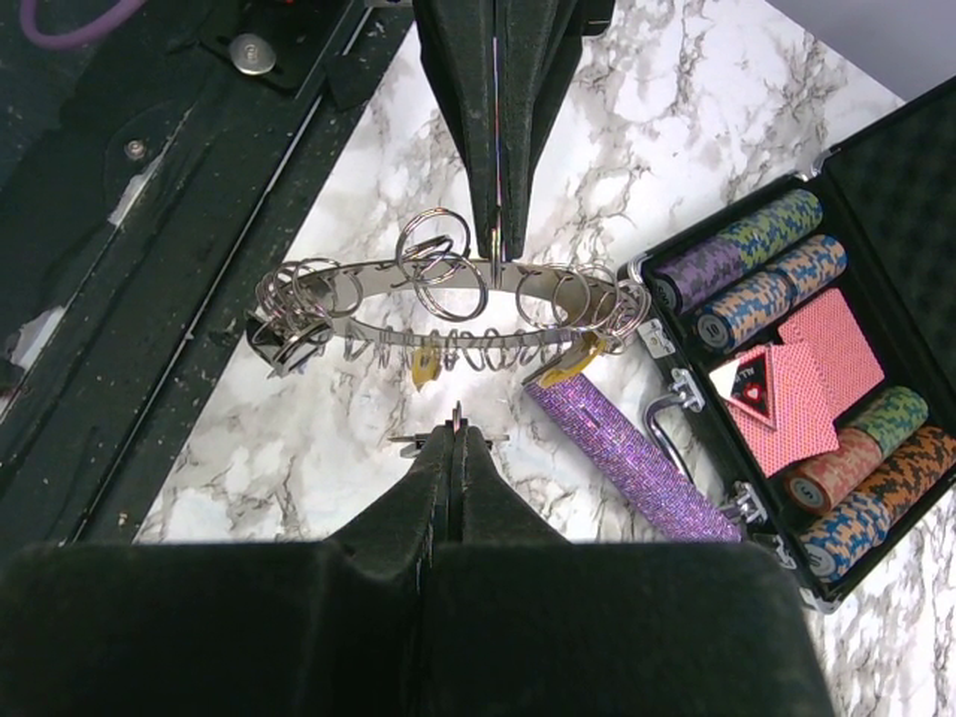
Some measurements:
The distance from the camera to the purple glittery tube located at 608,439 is 39.4cm.
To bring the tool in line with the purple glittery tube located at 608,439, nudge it right.
